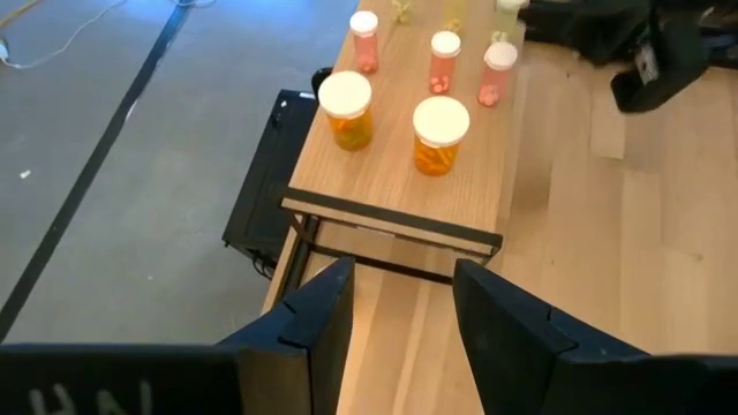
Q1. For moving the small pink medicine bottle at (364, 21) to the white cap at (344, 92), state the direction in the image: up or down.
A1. Down.

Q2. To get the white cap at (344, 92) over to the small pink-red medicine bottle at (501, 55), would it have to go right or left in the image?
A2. Right.

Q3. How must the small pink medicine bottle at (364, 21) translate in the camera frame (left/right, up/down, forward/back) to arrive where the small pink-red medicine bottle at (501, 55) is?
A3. 126 mm to the right; 47 mm down; 29 mm back.

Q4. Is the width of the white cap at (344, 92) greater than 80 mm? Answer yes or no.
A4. No.

